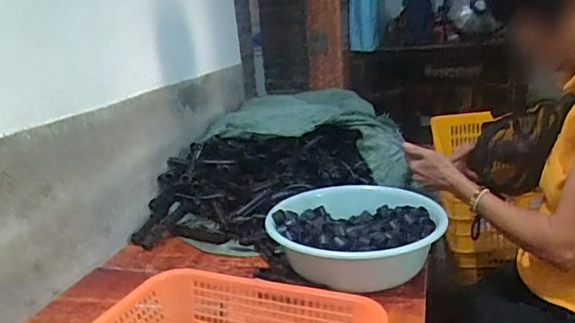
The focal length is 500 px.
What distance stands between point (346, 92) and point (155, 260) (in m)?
0.722

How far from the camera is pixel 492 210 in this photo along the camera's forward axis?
0.837m

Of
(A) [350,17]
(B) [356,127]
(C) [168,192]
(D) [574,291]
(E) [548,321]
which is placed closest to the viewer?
(D) [574,291]

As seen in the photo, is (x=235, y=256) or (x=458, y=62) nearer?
(x=235, y=256)

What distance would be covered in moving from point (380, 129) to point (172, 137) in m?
0.494

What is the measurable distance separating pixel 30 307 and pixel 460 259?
3.045ft

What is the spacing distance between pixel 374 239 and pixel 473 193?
21.3 centimetres

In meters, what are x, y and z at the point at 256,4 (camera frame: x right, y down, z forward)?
(-0.148, -0.742, 2.374)

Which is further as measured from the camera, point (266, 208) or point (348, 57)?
point (348, 57)

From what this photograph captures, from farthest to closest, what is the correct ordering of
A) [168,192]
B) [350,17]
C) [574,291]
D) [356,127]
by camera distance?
[350,17] → [356,127] → [168,192] → [574,291]

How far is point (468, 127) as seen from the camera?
1.689m

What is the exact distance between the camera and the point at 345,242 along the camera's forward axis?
0.787 m

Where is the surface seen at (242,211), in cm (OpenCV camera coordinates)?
(-9.4, 10.4, 104.5)

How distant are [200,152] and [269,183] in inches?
7.53

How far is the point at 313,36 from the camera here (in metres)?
2.468

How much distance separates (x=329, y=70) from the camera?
2.751m

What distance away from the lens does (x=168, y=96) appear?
1203mm

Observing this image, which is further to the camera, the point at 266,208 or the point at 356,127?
the point at 356,127

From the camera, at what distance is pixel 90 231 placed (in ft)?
3.058

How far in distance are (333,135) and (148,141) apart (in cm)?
43.7

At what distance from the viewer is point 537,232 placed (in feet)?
2.623

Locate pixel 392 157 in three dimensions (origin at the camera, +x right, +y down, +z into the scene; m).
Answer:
(0.245, -0.010, 1.171)

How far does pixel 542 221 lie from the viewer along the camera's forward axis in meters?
0.799
